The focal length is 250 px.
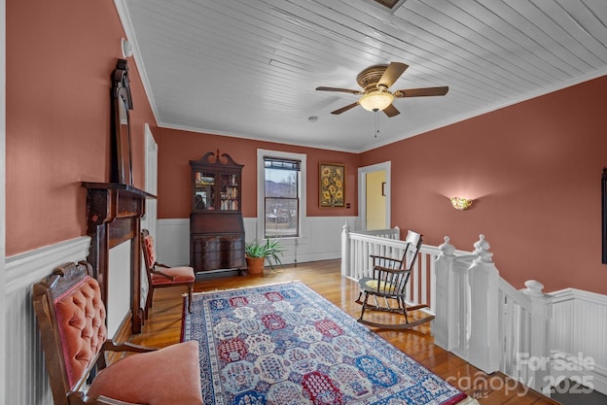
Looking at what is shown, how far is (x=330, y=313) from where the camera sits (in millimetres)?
2878

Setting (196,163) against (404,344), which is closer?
(404,344)

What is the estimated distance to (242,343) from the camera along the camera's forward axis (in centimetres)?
226

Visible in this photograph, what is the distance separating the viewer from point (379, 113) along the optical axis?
3.90 meters

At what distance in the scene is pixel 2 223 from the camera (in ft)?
2.46

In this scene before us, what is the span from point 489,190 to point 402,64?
2594mm

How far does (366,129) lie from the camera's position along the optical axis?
184 inches

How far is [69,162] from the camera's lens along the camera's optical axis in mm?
1201

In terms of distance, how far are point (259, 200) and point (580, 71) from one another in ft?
15.5

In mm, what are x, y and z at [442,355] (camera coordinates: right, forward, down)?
(1164, 2122, 1292)

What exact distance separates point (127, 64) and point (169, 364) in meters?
2.22

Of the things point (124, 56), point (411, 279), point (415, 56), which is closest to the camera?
point (124, 56)

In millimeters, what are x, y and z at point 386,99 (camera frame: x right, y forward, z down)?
(815, 2481, -1010)

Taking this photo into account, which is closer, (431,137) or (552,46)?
(552,46)

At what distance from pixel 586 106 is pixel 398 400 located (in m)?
3.48

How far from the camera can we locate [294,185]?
18.4 ft

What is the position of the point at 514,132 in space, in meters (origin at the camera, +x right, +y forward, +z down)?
(2.74, 3.28, -0.91)

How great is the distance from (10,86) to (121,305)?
2.01m

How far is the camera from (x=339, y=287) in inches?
149

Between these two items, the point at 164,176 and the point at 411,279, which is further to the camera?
the point at 164,176

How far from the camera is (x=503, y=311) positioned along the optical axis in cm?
193

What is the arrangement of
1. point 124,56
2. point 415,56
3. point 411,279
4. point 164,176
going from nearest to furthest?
point 124,56
point 415,56
point 411,279
point 164,176

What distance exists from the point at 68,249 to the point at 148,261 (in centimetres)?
169
